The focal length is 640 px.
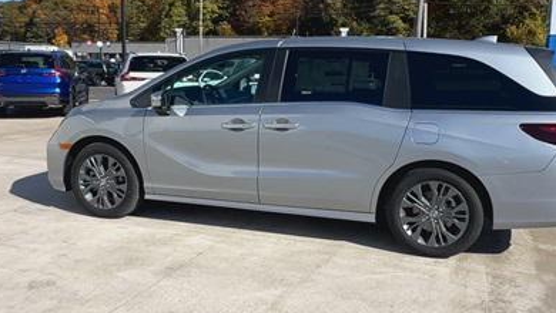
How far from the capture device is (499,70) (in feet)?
16.2

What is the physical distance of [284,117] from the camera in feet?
17.6

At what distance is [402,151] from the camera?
5020 mm

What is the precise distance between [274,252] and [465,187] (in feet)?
5.26

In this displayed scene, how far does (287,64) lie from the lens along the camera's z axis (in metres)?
5.51

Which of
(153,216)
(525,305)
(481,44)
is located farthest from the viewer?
(153,216)

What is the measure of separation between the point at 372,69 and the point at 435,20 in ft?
203

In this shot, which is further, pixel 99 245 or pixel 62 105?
pixel 62 105

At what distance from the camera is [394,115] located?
5069 millimetres

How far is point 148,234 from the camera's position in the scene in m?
5.70

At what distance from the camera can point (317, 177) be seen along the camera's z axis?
5318mm

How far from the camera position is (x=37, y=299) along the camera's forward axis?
4.32 m

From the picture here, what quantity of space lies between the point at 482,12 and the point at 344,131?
178 feet

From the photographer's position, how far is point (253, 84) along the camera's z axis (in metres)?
5.59

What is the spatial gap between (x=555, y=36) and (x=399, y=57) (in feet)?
43.5

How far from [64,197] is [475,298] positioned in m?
4.53

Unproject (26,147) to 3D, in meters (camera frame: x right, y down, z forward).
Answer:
(-4.00, -0.15, 10.50)

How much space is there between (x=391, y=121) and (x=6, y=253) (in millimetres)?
3198

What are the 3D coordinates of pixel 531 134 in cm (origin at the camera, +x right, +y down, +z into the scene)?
(190, -16, 474)

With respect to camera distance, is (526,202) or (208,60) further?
(208,60)

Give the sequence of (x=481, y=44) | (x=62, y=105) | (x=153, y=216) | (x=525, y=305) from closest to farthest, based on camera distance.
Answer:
(x=525, y=305) < (x=481, y=44) < (x=153, y=216) < (x=62, y=105)

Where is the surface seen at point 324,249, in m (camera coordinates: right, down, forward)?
(0.39, 0.77, 5.34)
